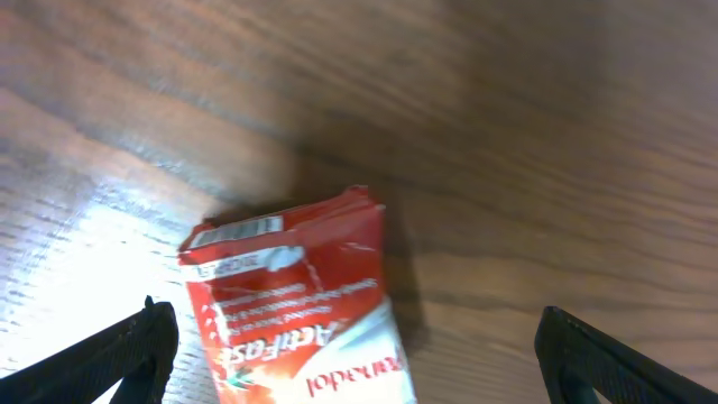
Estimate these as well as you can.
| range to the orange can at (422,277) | no orange can in view |
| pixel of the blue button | not visible |
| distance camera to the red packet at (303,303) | 0.120m |
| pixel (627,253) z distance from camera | 0.185m |
